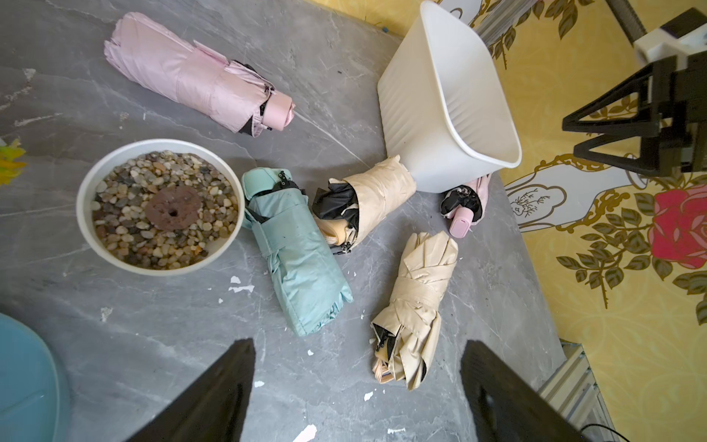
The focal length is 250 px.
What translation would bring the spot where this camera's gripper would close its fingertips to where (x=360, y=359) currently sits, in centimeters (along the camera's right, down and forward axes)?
(0.6, 11.1, 19.8)

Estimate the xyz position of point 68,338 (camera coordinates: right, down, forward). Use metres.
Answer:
(-0.216, 0.087, 0.185)

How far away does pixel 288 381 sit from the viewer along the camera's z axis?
0.25m

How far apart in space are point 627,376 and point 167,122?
2.890 feet

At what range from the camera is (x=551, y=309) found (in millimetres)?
592

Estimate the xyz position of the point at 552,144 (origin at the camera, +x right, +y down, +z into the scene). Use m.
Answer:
(0.448, -0.148, 0.561)

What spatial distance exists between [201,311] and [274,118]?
0.20 meters

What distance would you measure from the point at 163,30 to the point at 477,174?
1.323 ft

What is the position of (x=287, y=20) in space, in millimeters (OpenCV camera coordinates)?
(-110, -293, 397)

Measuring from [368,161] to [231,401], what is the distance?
34.6 cm

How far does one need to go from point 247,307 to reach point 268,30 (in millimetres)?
369

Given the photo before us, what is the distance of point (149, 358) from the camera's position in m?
0.20

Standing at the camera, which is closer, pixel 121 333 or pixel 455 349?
pixel 121 333

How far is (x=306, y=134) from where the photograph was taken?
0.35 meters

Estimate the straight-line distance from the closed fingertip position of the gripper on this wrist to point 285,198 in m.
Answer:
0.18

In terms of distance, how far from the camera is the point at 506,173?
648mm

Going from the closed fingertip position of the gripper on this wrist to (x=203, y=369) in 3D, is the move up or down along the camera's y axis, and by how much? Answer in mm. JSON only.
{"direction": "down", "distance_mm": 79}

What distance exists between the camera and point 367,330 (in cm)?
30.8

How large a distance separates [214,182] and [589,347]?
2.548 feet

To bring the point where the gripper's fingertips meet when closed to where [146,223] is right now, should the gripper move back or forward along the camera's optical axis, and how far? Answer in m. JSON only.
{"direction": "forward", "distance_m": 0.072}

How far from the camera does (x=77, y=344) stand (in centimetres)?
18.6

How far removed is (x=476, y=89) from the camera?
0.43 metres

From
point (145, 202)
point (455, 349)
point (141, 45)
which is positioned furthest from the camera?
point (455, 349)

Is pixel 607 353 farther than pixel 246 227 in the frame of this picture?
Yes

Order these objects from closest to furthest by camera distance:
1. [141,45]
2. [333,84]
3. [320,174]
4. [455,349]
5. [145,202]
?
1. [145,202]
2. [141,45]
3. [320,174]
4. [455,349]
5. [333,84]

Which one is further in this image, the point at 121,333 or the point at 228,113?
the point at 228,113

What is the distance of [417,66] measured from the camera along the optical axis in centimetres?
33.9
